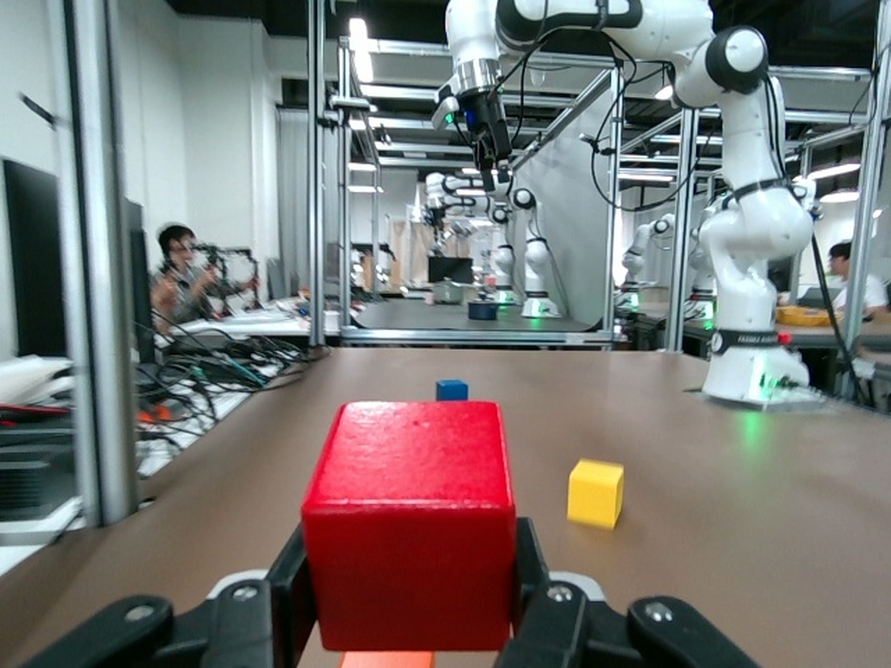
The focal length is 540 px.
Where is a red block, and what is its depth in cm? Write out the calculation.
Location: (409, 514)
Edges: (304, 526), (514, 526)
Size in pixels = 514 - 304 = 210 px
True size ≈ 4.8 cm
Distance from the camera = focal length * true size / size in pixels = 540 * 4.8 / 210 = 12.3 cm
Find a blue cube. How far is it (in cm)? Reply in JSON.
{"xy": [450, 390], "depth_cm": 99.1}
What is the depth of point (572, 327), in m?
2.61
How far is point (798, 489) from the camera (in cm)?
65.5
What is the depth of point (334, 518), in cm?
12.0
